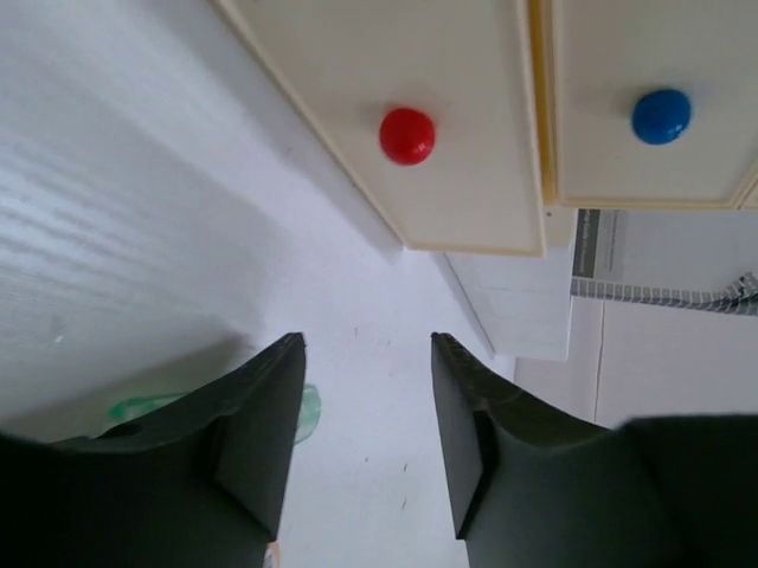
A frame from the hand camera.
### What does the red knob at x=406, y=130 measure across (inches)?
roughly 0.7 inches

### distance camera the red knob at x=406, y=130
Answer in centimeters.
Somewhere near 15.1 centimeters.

